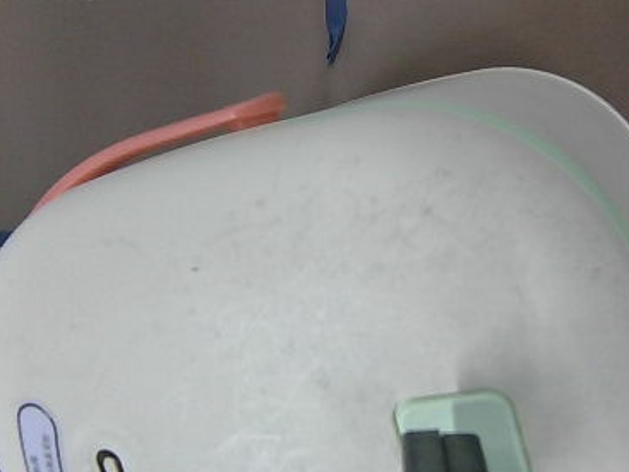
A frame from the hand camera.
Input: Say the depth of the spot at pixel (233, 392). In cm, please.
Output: 18.1 centimeters.
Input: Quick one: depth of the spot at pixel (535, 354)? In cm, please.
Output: 15.2 centimeters.
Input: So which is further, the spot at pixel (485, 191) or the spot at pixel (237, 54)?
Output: The spot at pixel (237, 54).
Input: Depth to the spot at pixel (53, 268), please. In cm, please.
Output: 20.0 centimeters.
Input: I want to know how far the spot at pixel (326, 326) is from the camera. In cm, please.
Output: 16.7 centimeters.
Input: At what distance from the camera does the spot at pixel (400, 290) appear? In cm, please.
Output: 15.8 centimeters.
